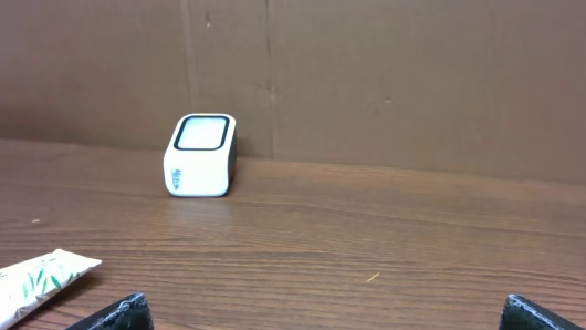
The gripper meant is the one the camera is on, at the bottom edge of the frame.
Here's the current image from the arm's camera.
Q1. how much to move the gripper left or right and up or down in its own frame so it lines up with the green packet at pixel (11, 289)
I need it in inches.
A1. 10 left, 5 down

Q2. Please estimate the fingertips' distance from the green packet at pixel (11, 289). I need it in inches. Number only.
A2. 13

